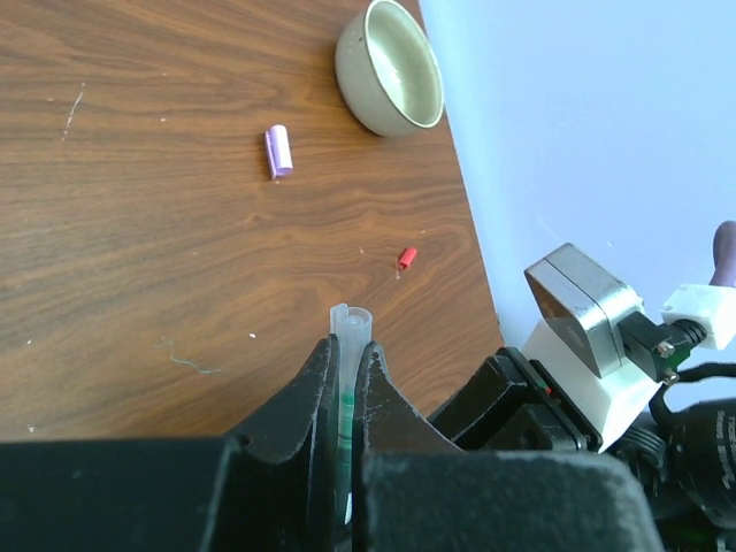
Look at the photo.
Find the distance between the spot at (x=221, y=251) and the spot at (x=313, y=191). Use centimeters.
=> About 12.4 centimeters.
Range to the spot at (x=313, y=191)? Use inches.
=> About 17.2 inches.
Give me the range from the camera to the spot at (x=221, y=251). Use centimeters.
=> About 34.8 centimeters.
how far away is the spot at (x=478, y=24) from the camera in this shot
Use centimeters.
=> About 69.5 centimeters.
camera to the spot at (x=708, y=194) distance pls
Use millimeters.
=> About 561 millimeters.
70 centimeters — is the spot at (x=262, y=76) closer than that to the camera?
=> Yep.
